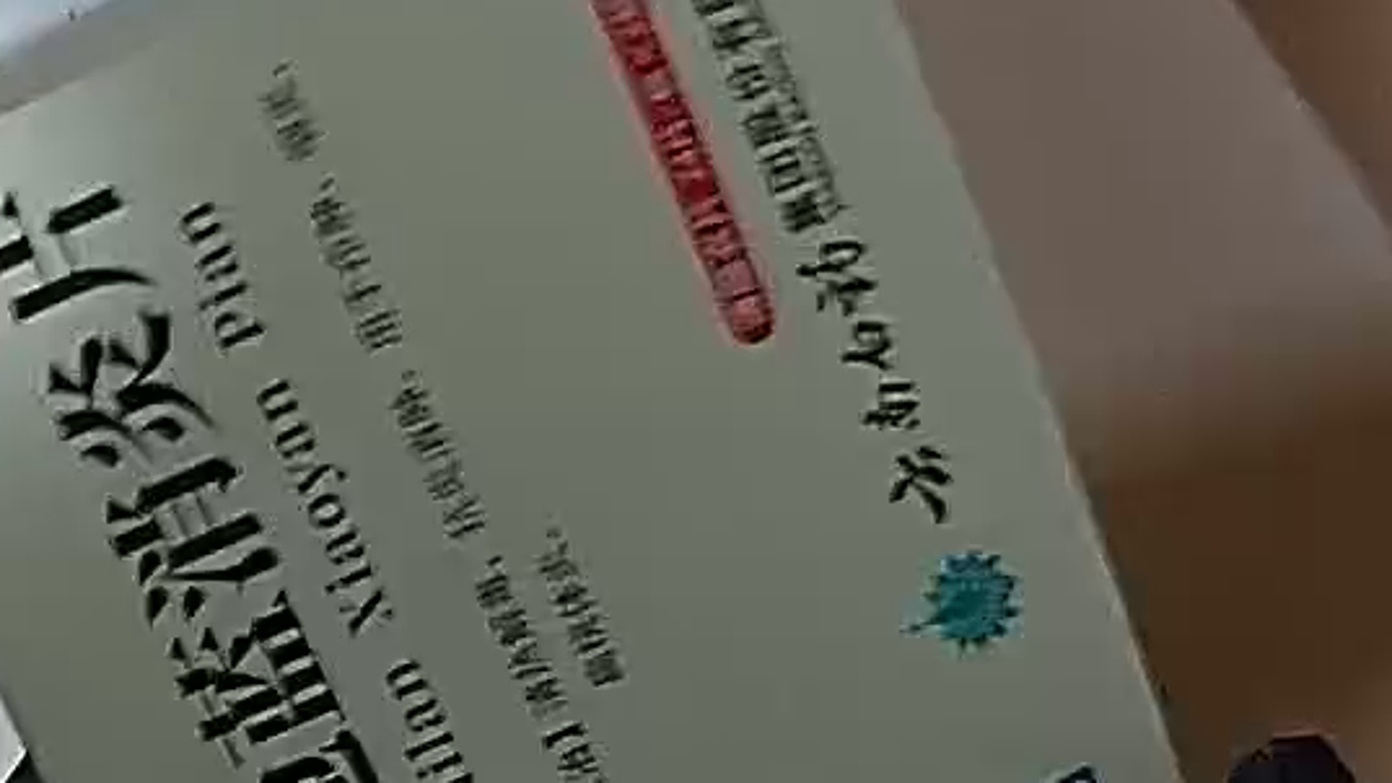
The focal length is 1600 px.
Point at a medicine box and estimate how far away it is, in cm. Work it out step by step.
Location: (537, 639)
Endpoints: (37, 761), (1016, 328)
Span in pixels = √((1016 − 37)² + (761 − 328)²) = 1070 px
Real span ≈ 6.7 cm
Distance from the camera = focal length × real span ÷ span in pixels = 1600 × 6.7 ÷ 1070 = 10.0 cm
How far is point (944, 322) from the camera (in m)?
0.099
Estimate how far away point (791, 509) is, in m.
0.098
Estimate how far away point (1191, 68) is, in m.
0.120
